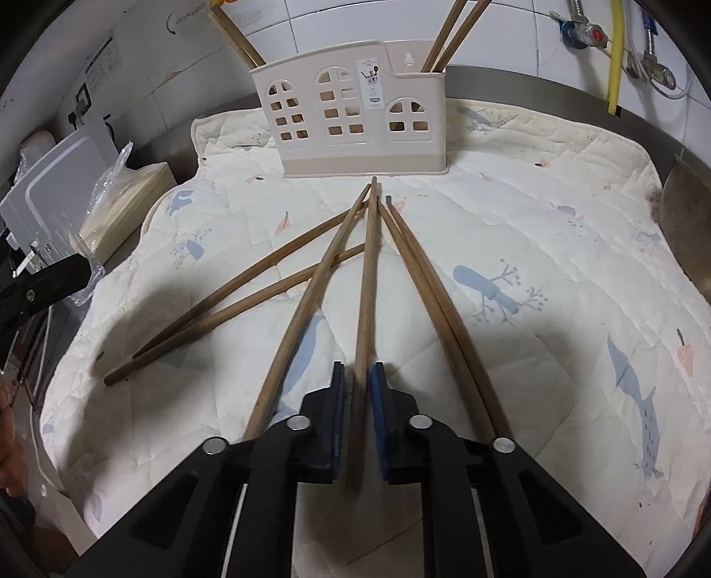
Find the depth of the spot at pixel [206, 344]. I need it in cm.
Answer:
15.6 cm
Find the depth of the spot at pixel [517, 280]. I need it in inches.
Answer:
5.8 in
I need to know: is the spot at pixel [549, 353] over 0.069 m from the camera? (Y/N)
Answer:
Y
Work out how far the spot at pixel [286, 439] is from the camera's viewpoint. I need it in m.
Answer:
0.070 m
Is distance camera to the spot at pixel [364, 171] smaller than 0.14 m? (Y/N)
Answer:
N
